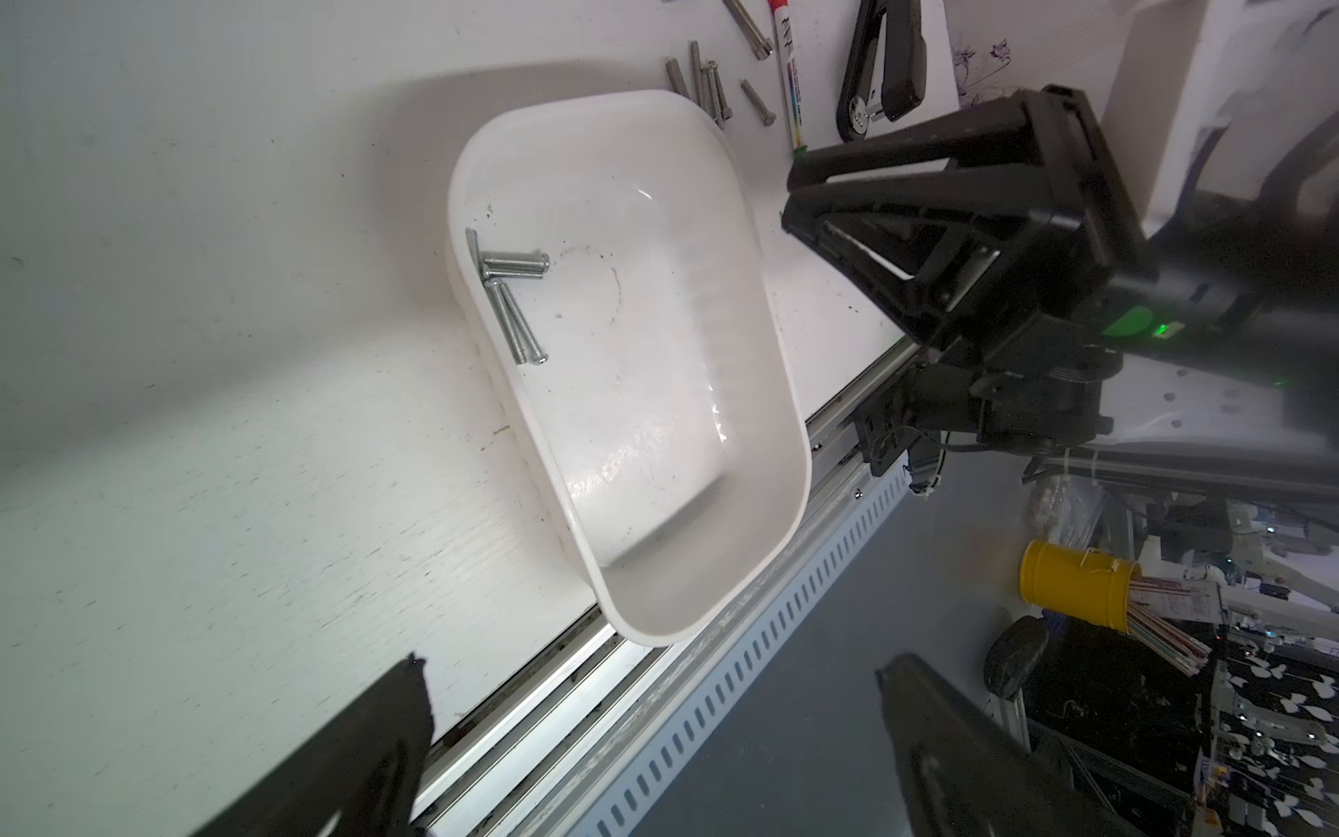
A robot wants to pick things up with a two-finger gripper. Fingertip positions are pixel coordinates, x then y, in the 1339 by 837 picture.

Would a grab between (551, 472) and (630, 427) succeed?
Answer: No

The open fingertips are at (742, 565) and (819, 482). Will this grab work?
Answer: No

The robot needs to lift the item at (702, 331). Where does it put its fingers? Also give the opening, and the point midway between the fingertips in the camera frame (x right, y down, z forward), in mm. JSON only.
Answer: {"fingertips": [[492, 509], [579, 450]], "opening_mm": 52, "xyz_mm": [-64, 31, 238]}

